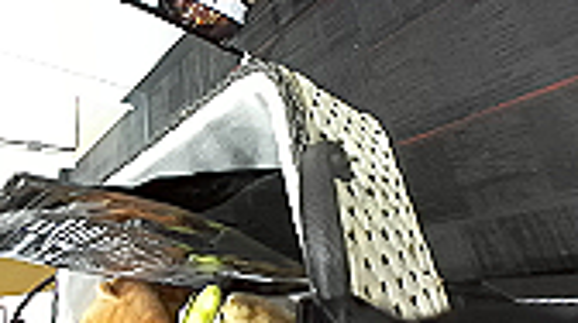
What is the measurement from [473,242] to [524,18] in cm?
54.4

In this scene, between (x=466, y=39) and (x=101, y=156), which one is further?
(x=101, y=156)

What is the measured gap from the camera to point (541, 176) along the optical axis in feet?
2.124

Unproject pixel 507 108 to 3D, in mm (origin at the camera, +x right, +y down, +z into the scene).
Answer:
(535, -132, 703)

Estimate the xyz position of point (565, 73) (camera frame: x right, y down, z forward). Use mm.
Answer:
(616, -195, 643)

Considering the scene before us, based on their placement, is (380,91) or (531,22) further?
(380,91)

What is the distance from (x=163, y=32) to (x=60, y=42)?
21.39 inches

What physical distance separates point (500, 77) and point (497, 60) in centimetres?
4.6

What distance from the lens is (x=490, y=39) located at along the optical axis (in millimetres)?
745

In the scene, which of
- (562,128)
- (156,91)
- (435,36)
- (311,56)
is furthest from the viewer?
(156,91)

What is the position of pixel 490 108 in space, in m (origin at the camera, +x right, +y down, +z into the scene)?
(0.509, -0.136, 0.726)

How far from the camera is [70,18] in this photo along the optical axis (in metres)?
1.483

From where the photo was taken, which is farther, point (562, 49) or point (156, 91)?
point (156, 91)

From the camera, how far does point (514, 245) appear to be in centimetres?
66.4

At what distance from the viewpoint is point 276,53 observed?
1.246 meters

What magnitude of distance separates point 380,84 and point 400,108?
0.107 metres

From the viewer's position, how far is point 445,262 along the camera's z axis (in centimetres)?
75.0

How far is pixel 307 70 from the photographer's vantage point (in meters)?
1.124

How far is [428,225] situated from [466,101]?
333 millimetres

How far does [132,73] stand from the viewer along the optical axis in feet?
6.130

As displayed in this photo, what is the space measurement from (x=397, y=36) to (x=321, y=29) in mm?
304

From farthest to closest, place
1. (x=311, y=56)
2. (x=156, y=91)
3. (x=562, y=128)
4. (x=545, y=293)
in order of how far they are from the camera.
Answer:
(x=156, y=91) > (x=311, y=56) > (x=562, y=128) > (x=545, y=293)

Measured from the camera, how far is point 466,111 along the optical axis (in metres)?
0.759
